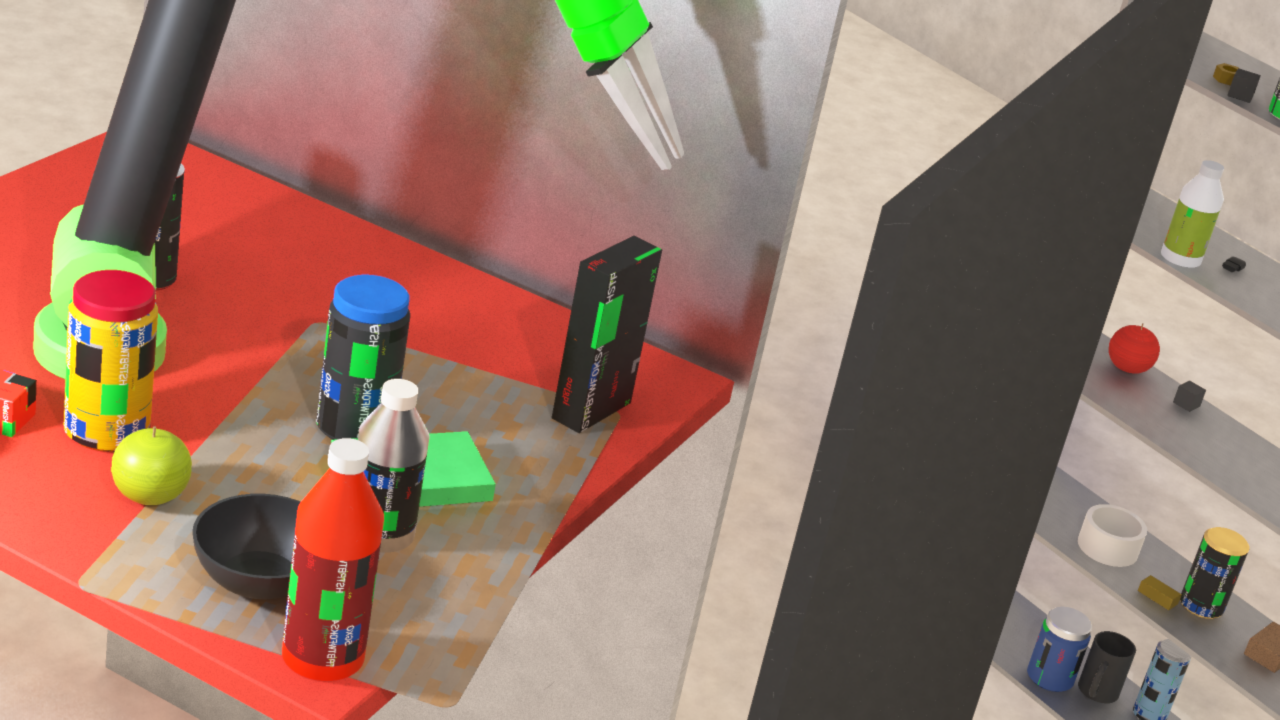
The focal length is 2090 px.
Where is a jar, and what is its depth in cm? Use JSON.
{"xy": [110, 358], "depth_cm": 182.6}
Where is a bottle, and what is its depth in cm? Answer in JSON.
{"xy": [396, 461], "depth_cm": 177.7}
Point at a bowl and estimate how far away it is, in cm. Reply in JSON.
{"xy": [248, 543], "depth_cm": 178.7}
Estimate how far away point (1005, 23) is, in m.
5.262
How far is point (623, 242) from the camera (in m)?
2.016
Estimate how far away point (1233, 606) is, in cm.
306.5
